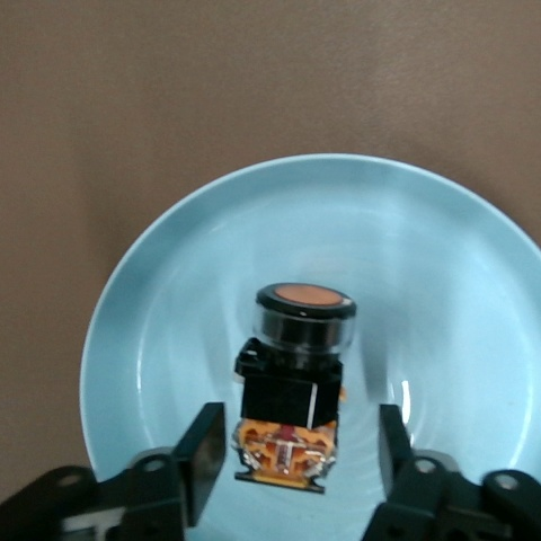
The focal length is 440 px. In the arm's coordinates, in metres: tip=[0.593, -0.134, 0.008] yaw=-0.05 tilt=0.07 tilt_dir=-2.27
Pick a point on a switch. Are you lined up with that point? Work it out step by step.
Switch: at (294, 388)
Where the gripper would land: (300, 440)
Gap right in the picture ≈ 0.001 m
Gap up in the picture ≈ 0.027 m
Picture right, in the arm's axes = (cos(yaw), sin(yaw)) = (cos(-0.05), sin(-0.05)) = (0.999, -0.050)
Picture up, in the arm's axes = (-sin(yaw), cos(yaw)) = (0.050, 0.999)
Move = gap right × picture right + gap up × picture up = 0.001 × (0.999, -0.050) + 0.027 × (0.050, 0.999) = (0.002, 0.027) m
Goal = tip + move = (0.593, -0.134) + (0.002, 0.027) = (0.595, -0.107) m
Distance to move = √(0.002² + 0.027²) = 0.027 m
Lined up (within 0.02 m)? 0.027 ≥ 0.02, so no
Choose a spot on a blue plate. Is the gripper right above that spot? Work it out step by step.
Blue plate: at (493, 282)
Where the gripper would land: (300, 440)
Gap right in the picture ≈ 0.072 m
Gap up in the picture ≈ 0.058 m
Picture right, in the arm's axes = (cos(yaw), sin(yaw)) = (cos(-0.05), sin(-0.05)) = (0.999, -0.050)
Picture up, in the arm's axes = (-sin(yaw), cos(yaw)) = (0.050, 0.999)
Move = gap right × picture right + gap up × picture up = 0.072 × (0.999, -0.050) + 0.058 × (0.050, 0.999) = (0.075, 0.054) m
Goal = tip + move = (0.593, -0.134) + (0.075, 0.054) = (0.668, -0.080) m
Distance to move = √(0.075² + 0.054²) = 0.092 m
Lined up (within 0.02 m)? 0.092 ≥ 0.02, so no
